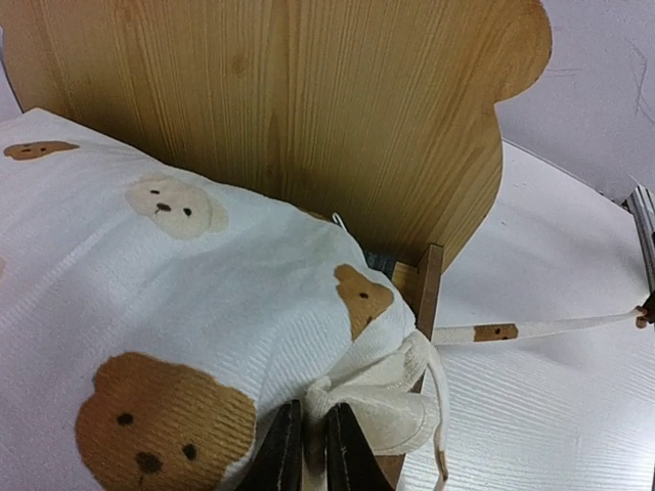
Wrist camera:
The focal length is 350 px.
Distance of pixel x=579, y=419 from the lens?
Around 23.5cm
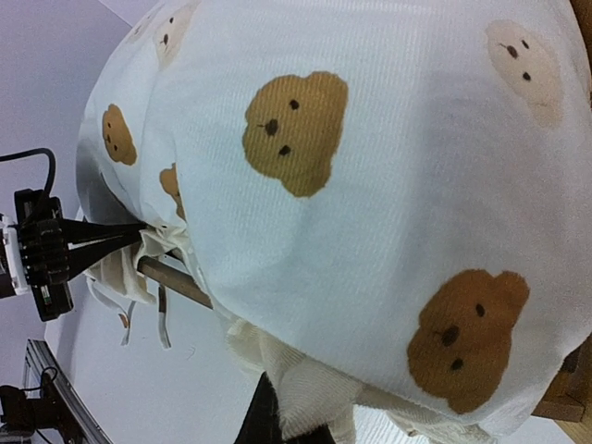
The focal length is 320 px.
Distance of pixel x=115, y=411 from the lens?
Around 38.2cm
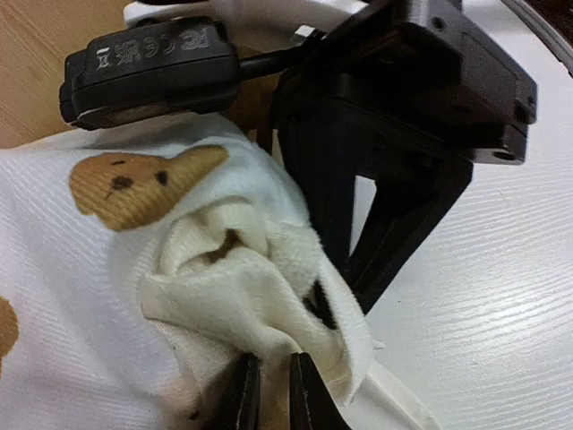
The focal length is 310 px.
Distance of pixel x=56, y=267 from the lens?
Around 6.1cm
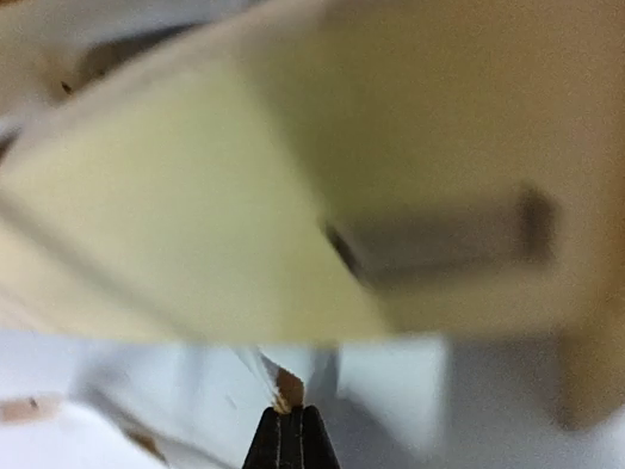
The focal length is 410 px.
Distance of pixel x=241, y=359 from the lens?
Around 13.1cm
